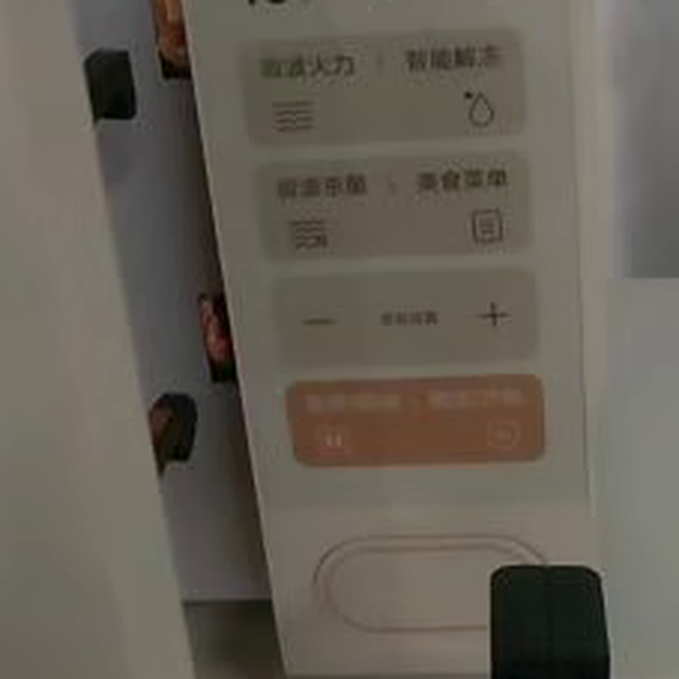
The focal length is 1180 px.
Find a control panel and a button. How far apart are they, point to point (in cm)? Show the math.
Control panel: at (402, 154), depth ≈ 24.8 cm
Button: at (423, 587), depth ≈ 28.8 cm
Difference across the image ≈ 10.5 cm
Depth difference = 28.8 − 24.8 = 4.0 cm
Total distance = √(difference across the image² + depth difference²) = √(10.5² + 4.0²) = 11.2 cm
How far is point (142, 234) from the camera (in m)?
0.263
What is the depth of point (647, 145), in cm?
61.1
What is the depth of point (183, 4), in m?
0.240
